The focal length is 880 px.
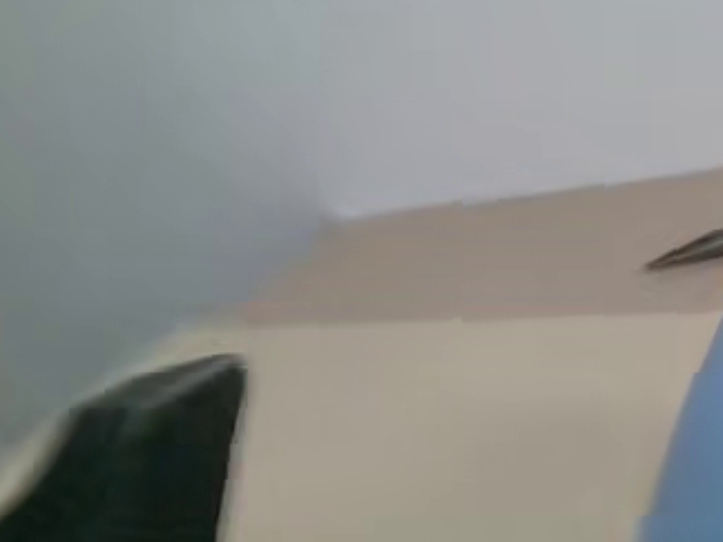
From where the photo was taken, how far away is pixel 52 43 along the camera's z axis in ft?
2.978

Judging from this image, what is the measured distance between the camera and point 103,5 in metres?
0.852

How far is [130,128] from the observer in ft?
3.020

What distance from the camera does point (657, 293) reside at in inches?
19.17

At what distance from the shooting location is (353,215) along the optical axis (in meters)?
0.838

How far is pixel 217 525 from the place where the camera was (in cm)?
9.0

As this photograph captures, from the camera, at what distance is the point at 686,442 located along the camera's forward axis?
0.283ft

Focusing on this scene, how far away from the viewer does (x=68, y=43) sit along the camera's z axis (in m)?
0.898
